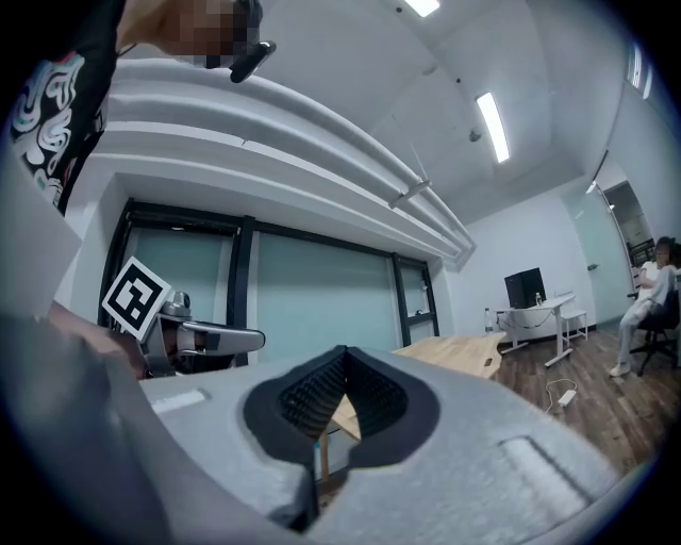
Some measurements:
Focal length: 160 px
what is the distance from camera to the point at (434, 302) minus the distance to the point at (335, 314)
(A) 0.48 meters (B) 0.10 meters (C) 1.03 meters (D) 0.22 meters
(C)
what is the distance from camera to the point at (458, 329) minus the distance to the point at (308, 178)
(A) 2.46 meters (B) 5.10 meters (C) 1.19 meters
(C)
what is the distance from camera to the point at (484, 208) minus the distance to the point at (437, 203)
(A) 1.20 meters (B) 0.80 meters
(A)
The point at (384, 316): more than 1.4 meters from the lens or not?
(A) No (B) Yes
(B)
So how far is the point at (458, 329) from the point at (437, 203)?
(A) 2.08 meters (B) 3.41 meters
(A)
